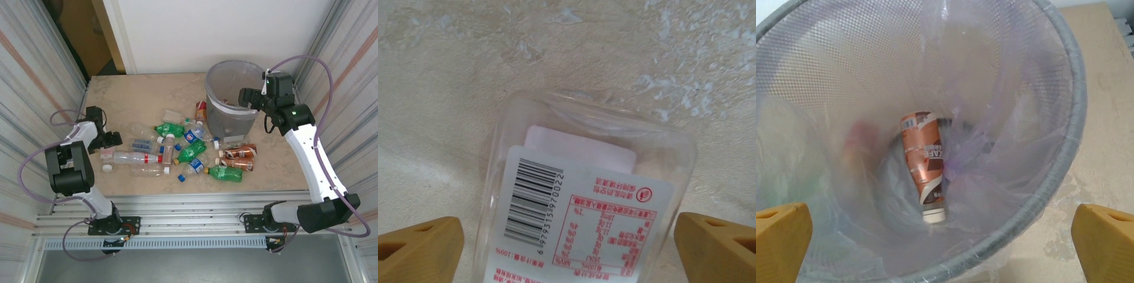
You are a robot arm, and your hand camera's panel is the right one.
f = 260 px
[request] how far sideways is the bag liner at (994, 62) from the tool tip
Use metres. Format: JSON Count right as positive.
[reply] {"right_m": 0.054}
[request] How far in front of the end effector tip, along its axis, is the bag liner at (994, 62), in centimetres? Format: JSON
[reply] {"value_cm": 20.1}
